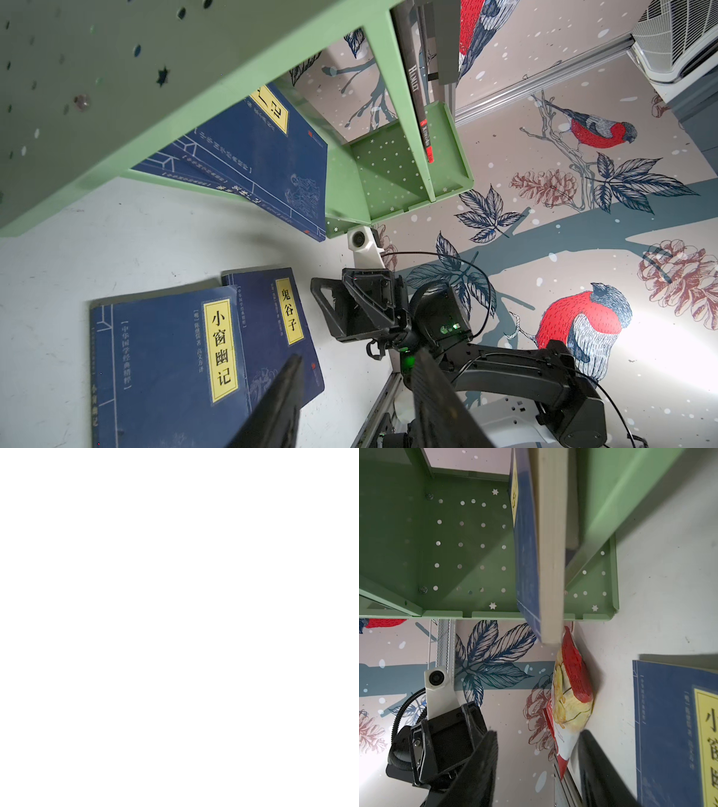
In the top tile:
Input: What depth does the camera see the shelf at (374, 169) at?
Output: 23.6 inches
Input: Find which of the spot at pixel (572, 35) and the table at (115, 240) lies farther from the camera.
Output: the spot at pixel (572, 35)
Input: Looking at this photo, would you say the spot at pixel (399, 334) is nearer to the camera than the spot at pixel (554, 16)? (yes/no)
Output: yes
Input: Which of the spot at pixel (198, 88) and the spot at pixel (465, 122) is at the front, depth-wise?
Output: the spot at pixel (198, 88)
